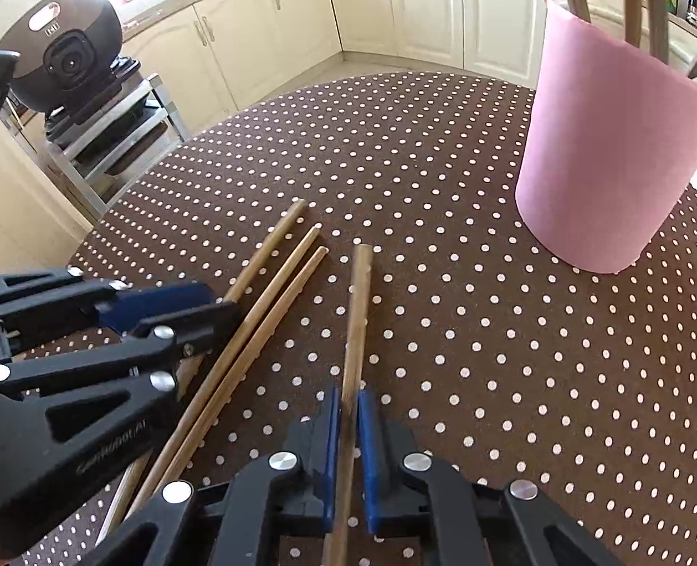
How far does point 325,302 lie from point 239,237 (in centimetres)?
6.7

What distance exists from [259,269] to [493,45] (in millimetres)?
1740

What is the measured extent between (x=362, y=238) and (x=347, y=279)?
0.079 ft

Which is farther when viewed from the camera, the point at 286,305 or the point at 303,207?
the point at 303,207

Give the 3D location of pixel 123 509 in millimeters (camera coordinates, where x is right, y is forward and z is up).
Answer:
(-104, 105, -101)

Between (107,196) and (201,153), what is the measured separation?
0.63m

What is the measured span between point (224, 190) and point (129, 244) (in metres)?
0.08

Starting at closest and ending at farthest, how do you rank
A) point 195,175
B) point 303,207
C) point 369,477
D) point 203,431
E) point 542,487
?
point 369,477 < point 542,487 < point 203,431 < point 303,207 < point 195,175

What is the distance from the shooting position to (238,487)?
0.205 feet

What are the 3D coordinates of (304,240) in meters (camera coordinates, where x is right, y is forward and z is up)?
(-0.021, 0.166, 0.021)

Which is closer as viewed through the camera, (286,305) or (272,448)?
(272,448)

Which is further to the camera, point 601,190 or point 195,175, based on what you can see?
point 195,175

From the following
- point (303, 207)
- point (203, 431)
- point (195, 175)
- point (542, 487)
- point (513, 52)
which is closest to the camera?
point (542, 487)

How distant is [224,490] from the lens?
2.59 inches

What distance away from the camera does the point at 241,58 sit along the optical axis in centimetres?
131.1

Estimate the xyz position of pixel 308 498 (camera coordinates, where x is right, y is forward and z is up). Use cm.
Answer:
(-0.9, 6.5, -4.8)

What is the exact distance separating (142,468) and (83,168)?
0.76 metres

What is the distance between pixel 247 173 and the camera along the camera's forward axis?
0.21 m

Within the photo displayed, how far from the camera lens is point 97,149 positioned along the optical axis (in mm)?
582

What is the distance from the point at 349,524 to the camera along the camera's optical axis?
9.8cm

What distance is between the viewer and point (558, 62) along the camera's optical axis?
0.09 metres

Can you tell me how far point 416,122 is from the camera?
21.0 cm

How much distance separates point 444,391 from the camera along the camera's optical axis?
120mm
